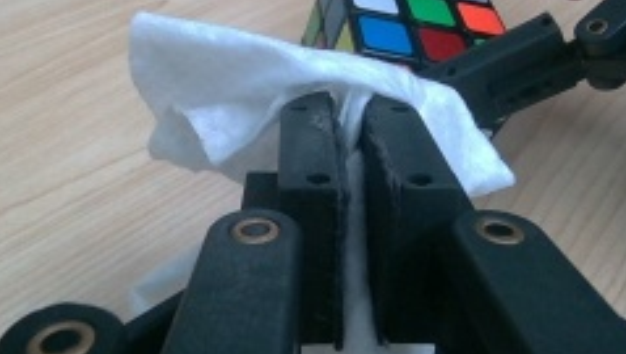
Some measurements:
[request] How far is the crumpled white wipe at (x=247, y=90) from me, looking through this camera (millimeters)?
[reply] 101 millimeters
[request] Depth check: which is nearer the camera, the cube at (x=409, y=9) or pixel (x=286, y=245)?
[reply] pixel (x=286, y=245)
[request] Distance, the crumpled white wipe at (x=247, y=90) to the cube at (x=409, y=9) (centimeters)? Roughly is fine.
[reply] 9 centimeters
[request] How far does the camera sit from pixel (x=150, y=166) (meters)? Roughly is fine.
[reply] 0.20 meters
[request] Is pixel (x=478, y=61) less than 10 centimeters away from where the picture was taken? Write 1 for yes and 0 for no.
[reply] 0
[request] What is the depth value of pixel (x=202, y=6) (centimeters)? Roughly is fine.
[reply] 27 centimeters
